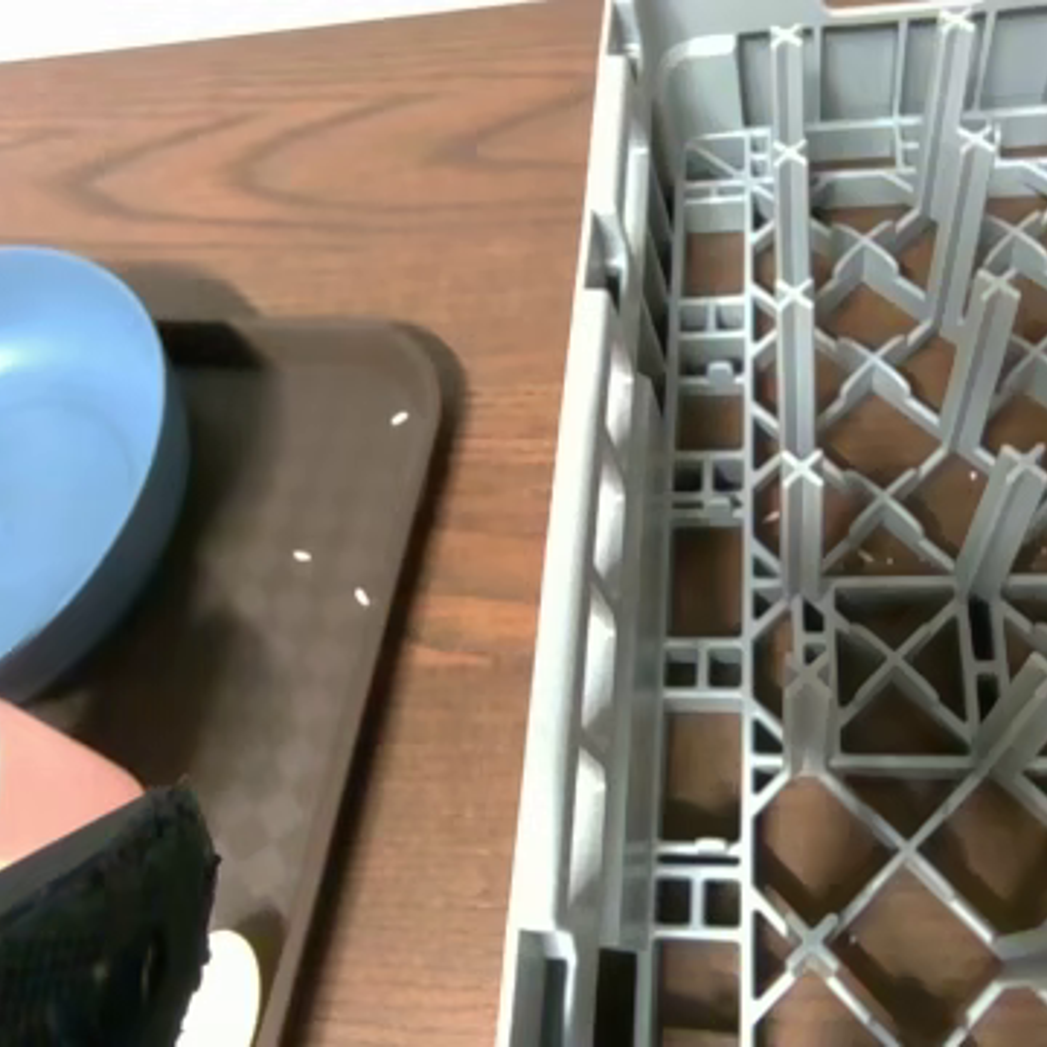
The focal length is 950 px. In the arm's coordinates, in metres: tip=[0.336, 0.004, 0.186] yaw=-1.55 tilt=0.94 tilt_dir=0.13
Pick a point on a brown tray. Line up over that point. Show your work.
Brown tray: at (219, 693)
Where the gripper would land: (759, 972)
Gap right in the picture: about -0.181 m
Gap up in the picture: about 0.088 m
Picture right, in the arm's axes = (cos(yaw), sin(yaw)) = (cos(-1.55), sin(-1.55)) = (0.021, -1.000)
Picture up, in the arm's axes = (-sin(yaw), cos(yaw)) = (1.000, 0.021)
Move = gap right * picture right + gap up * picture up = -0.181 * (0.021, -1.000) + 0.088 * (1.000, 0.021) = (0.084, 0.183) m
Target = tip + move = (0.336, 0.004) + (0.084, 0.183) = (0.420, 0.187) m
Length of the move = sqrt(0.084^2 + 0.183^2) = 0.201 m
Lined up before the move (within 0.02 m)? 0.201 >= 0.02, so no
